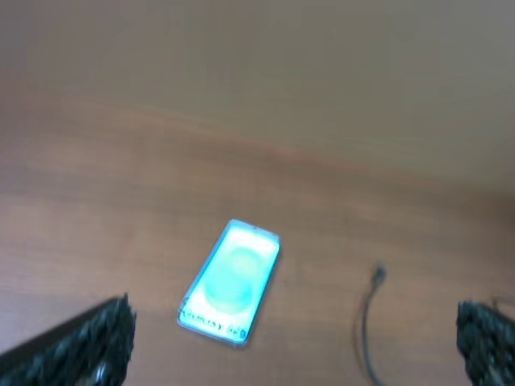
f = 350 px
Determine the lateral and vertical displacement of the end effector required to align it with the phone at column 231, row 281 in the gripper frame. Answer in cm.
Go 7.5cm left and 17.1cm down.
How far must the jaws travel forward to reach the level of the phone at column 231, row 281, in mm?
Close to 217mm.
